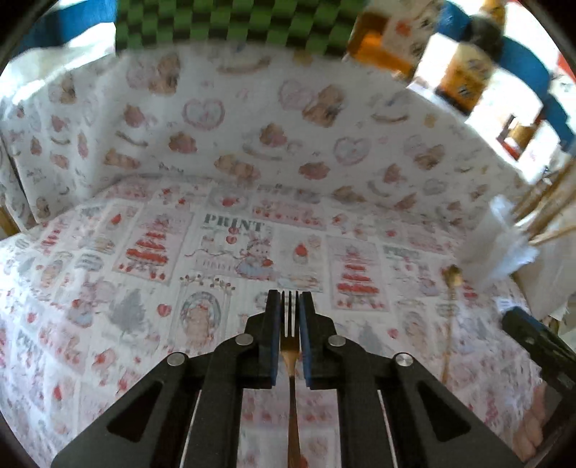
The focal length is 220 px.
* **foreground pick, the gold fork located at (290, 346) vs the point at (378, 221):** the gold fork located at (290, 346)
* **depth of the point at (424, 218):** 26.5 cm
* **Distance (the point at (439, 214), the gold fork located at (290, 346)):** 28.5 cm
* **true distance the point at (424, 218) to the point at (378, 221):** 9.5 cm
* **depth order the point at (439, 214) vs the point at (237, 212) - farther:** the point at (439, 214)
* **the point at (224, 306) depth value:** 14.3 cm
